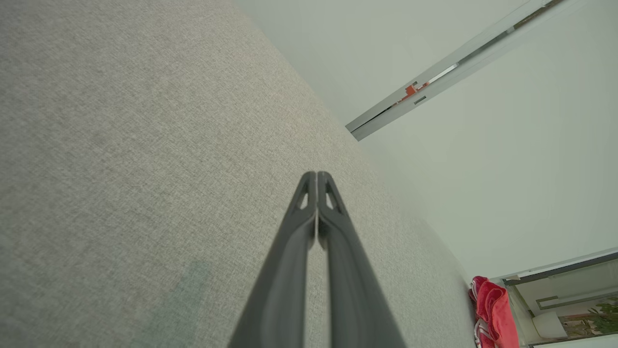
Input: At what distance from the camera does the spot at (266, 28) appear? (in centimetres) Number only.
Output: 65.6
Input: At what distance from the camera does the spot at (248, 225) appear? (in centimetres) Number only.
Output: 18.5
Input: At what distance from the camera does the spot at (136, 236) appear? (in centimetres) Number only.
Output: 13.1
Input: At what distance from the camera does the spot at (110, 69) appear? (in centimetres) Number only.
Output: 16.0
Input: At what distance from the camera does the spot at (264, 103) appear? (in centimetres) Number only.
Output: 27.4
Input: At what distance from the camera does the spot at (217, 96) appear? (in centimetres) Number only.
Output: 22.3
